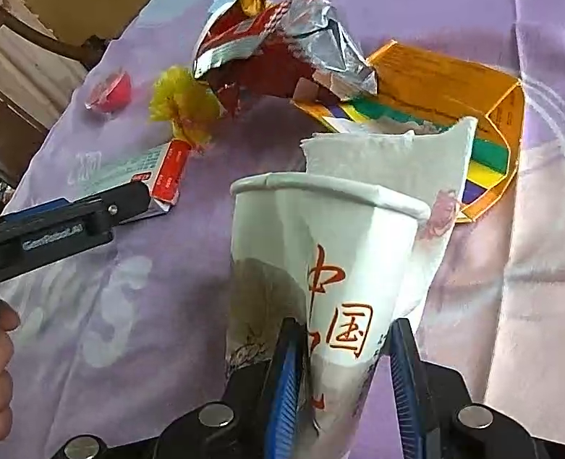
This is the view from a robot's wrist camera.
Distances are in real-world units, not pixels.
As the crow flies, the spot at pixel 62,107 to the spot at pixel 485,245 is 1.97 m.
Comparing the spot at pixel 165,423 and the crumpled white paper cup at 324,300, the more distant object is the spot at pixel 165,423.
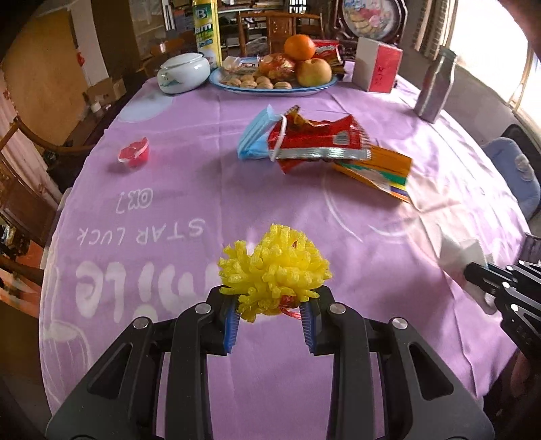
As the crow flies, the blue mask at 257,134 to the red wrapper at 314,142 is 0.07 m.
